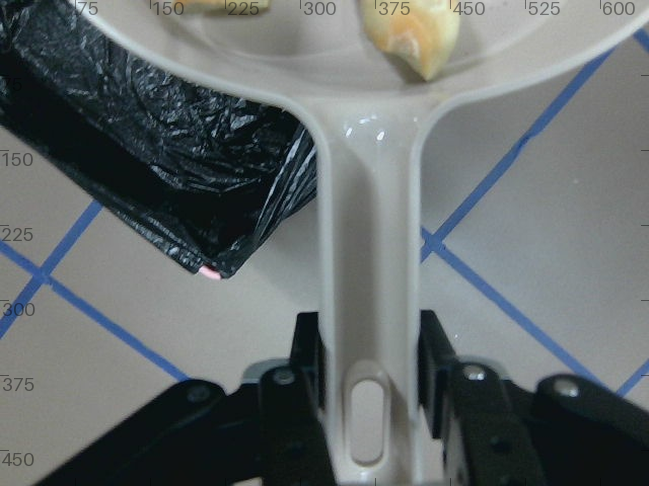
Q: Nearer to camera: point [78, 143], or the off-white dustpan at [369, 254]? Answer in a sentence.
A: That's the off-white dustpan at [369, 254].
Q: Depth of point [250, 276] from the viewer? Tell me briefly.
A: Approximately 40.2 cm.
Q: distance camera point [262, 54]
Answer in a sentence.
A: It's 18.0 cm away.
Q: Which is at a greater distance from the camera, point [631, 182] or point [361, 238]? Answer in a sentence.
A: My answer is point [631, 182].
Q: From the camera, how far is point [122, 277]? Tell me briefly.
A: Roughly 39.8 cm from the viewpoint.
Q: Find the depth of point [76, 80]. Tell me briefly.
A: Close to 32.5 cm.
